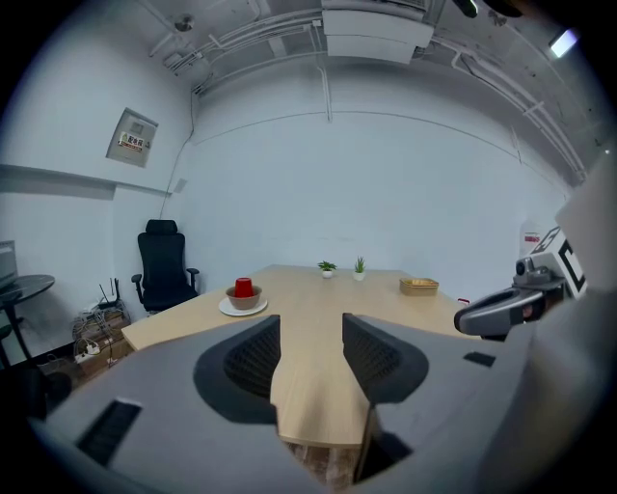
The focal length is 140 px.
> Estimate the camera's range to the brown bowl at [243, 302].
Approximately 38.5 cm.
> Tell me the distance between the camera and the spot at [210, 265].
I'd estimate 130.3 cm.
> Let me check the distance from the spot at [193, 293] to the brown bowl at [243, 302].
Estimated: 120.0 cm.
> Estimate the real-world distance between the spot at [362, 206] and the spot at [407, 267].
The distance is about 58.6 cm.
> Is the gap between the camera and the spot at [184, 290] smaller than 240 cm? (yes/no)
Yes
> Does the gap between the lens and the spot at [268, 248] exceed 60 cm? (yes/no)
Yes
